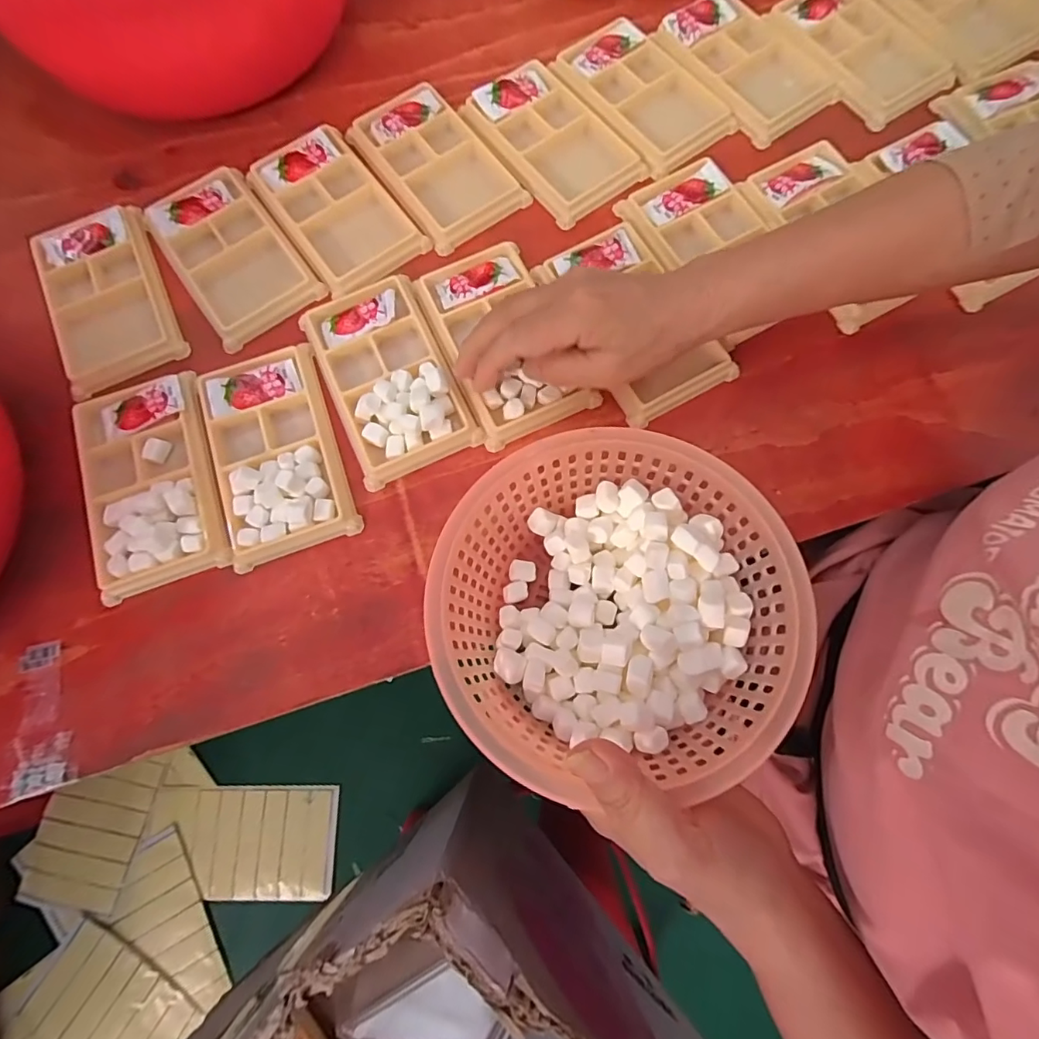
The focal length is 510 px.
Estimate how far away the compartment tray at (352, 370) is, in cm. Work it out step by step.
Endpoints: (349, 293), (427, 465)
True span ≈ 12.2 cm
Apparent span = sqrt((427 - 349)^2 + (465 - 293)^2) = 189 px
Distance = focal length * true span / apparent span = 510 * 12.2 / 189 = 32.9 cm
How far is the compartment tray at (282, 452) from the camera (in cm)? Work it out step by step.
Endpoints: (243, 361), (301, 550)
True span ≈ 12.4 cm
Apparent span = sqrt((301 - 243)^2 + (550 - 361)^2) = 198 px
Distance = focal length * true span / apparent span = 510 * 12.4 / 198 = 31.9 cm
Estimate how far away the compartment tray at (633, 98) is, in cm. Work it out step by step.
Endpoints: (590, 34), (700, 153)
True span ≈ 12.6 cm
Apparent span = sqrt((700 - 590)^2 + (153 - 34)^2) = 162 px
Distance = focal length * true span / apparent span = 510 * 12.6 / 162 = 39.7 cm
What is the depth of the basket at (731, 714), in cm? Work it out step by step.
Endpoints: (422, 619), (815, 619)
True span ≈ 20.1 cm
Apparent span = 815 - 422 = 393 px
Distance = focal length * true span / apparent span = 510 * 20.1 / 393 = 26.1 cm
